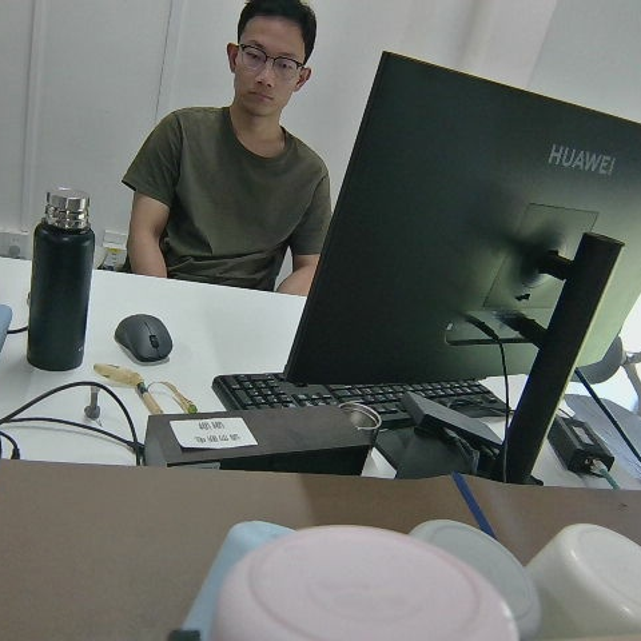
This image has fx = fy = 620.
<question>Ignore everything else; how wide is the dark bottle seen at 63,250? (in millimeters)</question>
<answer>67 mm.</answer>
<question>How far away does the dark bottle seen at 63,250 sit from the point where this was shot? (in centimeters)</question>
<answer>73.3 cm.</answer>
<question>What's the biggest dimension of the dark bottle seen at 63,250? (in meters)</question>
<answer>0.231 m.</answer>
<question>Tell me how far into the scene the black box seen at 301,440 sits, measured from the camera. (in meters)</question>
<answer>0.652 m.</answer>
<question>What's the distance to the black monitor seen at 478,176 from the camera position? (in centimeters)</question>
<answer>57.8 cm.</answer>
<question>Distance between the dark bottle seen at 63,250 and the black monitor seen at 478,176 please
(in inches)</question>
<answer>18.7 in.</answer>
